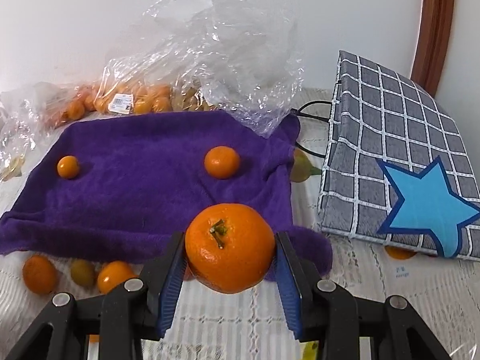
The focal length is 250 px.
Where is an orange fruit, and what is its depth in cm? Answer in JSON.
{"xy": [230, 245], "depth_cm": 9.9}
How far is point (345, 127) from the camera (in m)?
0.285
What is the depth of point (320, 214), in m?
0.233
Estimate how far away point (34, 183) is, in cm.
26.3
